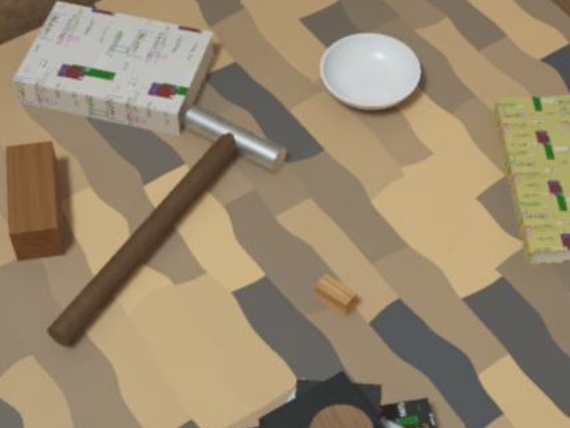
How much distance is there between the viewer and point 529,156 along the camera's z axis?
1215mm

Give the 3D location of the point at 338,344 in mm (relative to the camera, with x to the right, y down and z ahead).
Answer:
(50, 121, 1106)

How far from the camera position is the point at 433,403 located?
1.07 m

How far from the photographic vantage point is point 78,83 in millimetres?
1261

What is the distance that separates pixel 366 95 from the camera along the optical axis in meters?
1.29

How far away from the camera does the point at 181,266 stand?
116.1cm

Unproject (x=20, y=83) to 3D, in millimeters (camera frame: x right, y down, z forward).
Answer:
(-277, -136, 1266)

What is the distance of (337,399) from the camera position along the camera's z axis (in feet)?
3.14

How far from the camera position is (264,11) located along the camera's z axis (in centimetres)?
137.5

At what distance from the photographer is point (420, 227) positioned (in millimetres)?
1187
